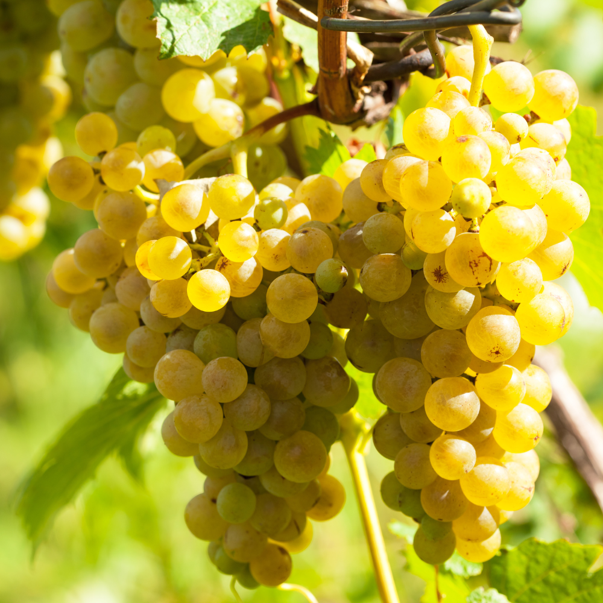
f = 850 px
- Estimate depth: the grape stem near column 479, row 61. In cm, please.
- approximately 21.9 centimeters
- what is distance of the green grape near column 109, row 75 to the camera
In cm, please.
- approximately 28.4 centimeters
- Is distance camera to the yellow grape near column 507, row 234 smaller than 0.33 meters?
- yes
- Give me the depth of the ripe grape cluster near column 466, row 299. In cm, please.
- approximately 20.8 centimeters
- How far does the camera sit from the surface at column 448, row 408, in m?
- approximately 0.211 meters
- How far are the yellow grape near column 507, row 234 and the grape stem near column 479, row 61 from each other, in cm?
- approximately 5.2 centimeters
